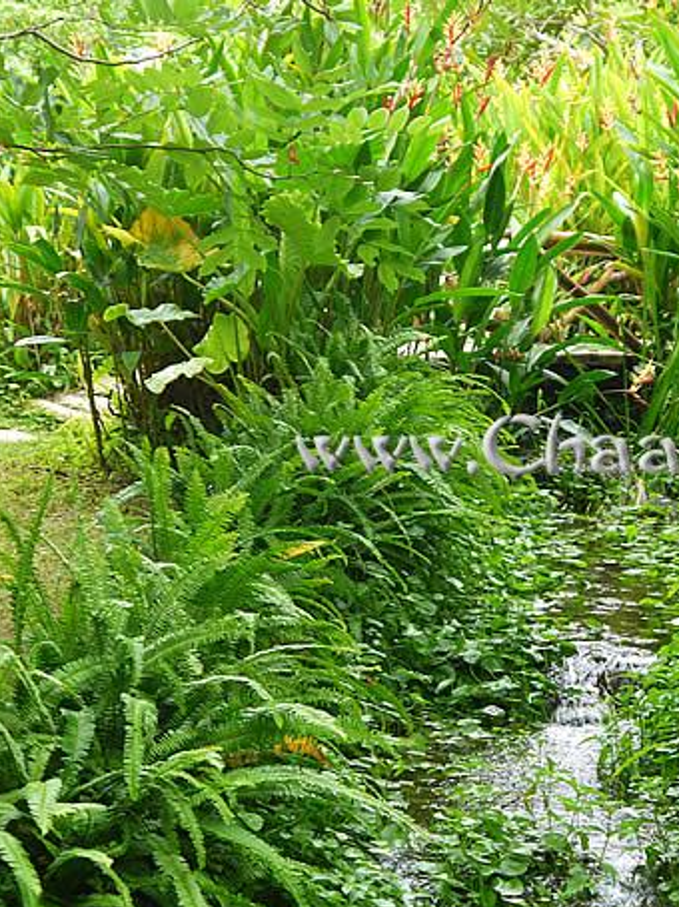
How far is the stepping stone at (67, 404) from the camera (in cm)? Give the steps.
Endpoints: (39, 408), (108, 399)
Physical size: about 31.4 cm
Size in pixels = sqrt((108 - 39)^2 + (408 - 399)^2) = 70 px
Focal length: about 1450 px
Distance = focal length * physical size / size in pixels = 1450 * 31.4 / 70 = 650.4 cm
